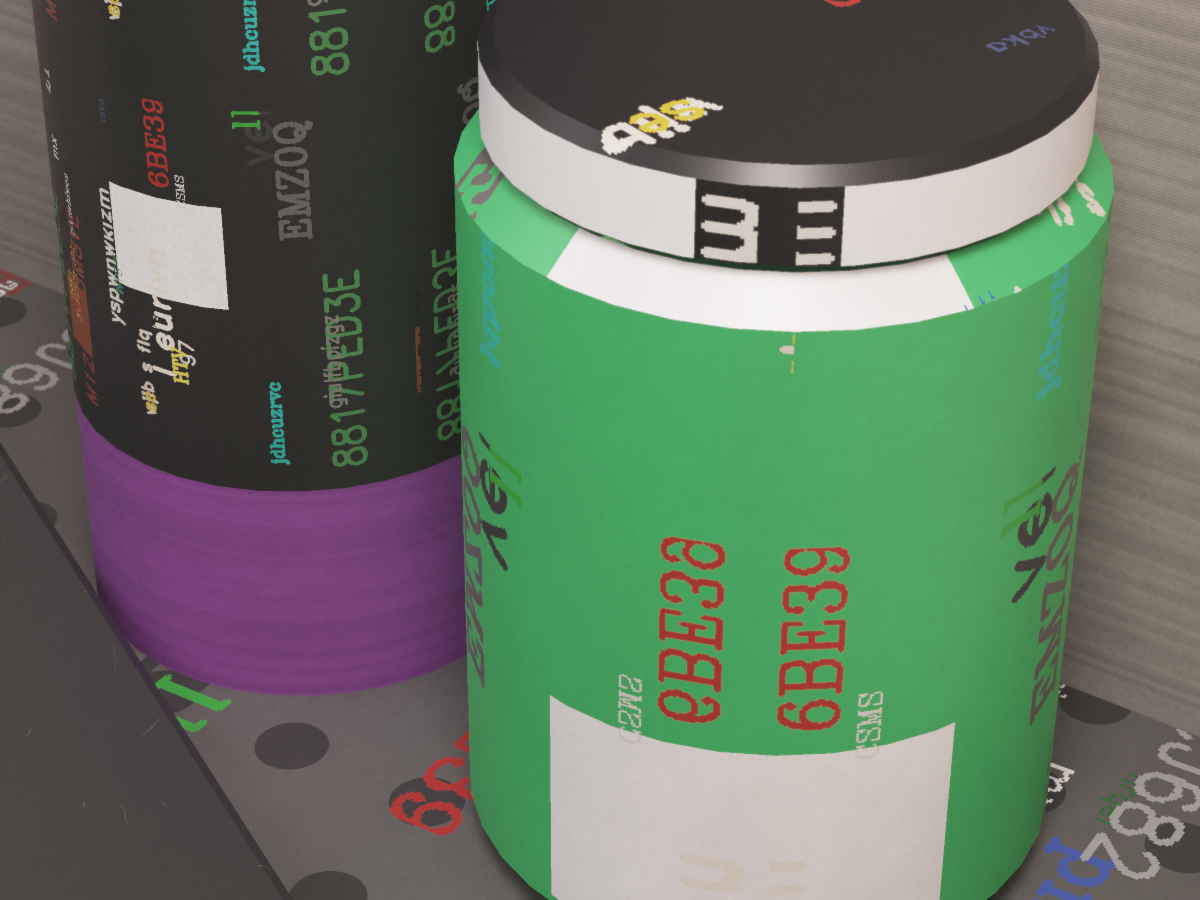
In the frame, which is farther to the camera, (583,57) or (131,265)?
(131,265)

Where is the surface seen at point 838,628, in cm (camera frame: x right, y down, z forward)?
(3.1, 2.3, 39.2)

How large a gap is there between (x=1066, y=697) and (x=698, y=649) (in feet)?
0.362

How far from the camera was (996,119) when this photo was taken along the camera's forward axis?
1.214 feet

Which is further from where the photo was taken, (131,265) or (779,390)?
(131,265)

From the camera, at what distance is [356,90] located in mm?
427

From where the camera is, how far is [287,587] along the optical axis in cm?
47.3

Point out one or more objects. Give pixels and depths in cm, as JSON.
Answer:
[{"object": "jar", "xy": [773, 437], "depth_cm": 37.5}]

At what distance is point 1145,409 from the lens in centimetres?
45.3

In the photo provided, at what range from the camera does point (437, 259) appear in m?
0.450

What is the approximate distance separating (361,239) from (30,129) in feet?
0.512

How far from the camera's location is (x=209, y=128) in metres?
0.429

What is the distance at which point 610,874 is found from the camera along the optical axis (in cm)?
42.3

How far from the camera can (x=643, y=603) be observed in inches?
15.51

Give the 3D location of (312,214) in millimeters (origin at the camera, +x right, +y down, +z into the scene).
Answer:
(-42, -34, 436)

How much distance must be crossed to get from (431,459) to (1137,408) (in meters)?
0.109

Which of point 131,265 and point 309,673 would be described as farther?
point 309,673
